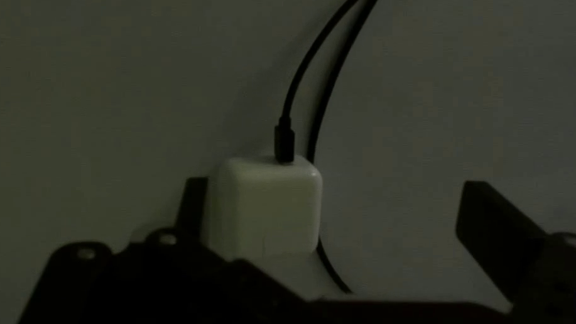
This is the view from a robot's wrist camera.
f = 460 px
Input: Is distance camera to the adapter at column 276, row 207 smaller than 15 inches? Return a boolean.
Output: true
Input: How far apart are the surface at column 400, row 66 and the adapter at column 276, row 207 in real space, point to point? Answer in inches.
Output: roughly 3.8 inches
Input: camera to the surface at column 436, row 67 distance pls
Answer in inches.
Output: roughly 9.4 inches
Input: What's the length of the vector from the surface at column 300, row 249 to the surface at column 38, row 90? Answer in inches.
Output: roughly 5.2 inches
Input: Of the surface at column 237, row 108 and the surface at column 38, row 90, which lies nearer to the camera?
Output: the surface at column 38, row 90
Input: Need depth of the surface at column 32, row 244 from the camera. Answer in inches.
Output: roughly 8.0 inches
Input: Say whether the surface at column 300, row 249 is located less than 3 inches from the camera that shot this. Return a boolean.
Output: false
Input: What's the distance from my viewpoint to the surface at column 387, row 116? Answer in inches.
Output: roughly 9.4 inches
